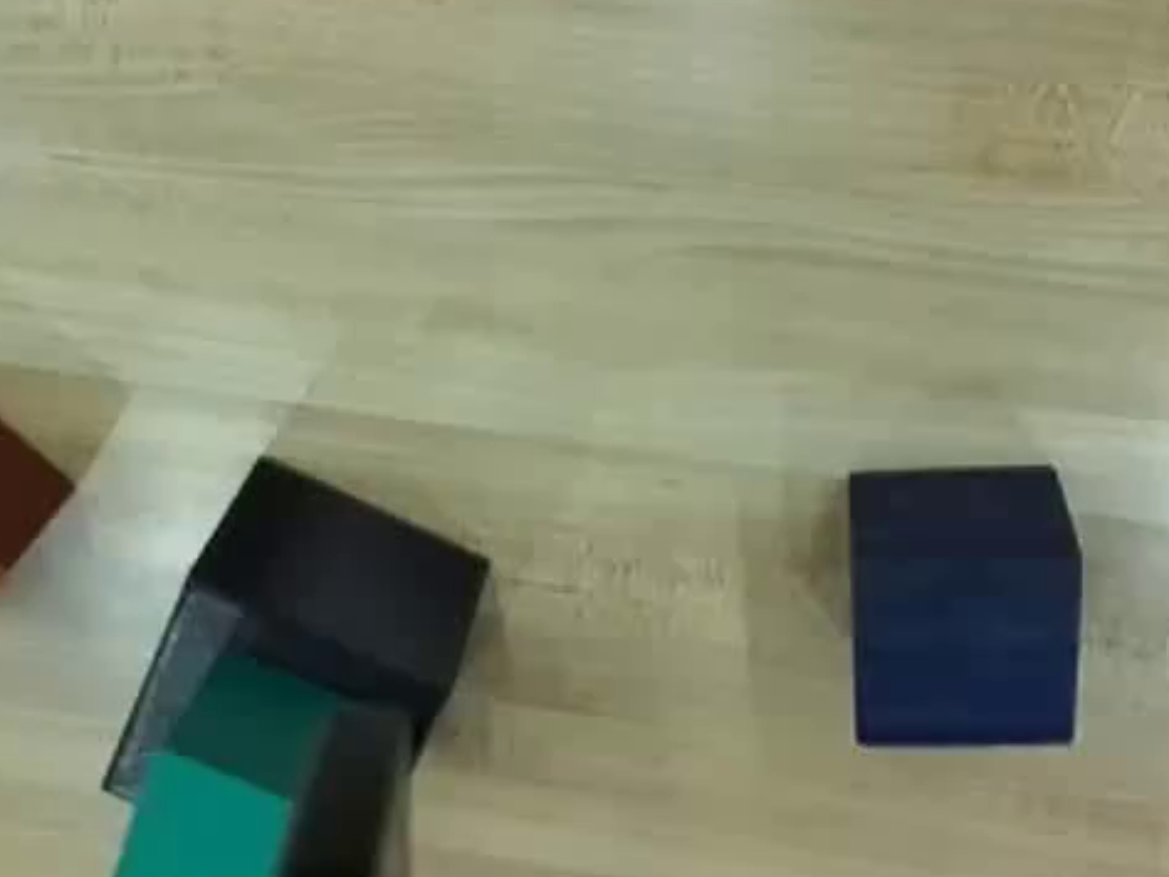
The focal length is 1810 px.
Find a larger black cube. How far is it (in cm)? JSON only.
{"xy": [337, 594], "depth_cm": 43.0}
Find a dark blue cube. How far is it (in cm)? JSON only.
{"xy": [962, 537], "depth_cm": 41.3}
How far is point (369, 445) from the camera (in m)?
0.463
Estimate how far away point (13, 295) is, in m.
0.455
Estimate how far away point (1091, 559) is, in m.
0.454
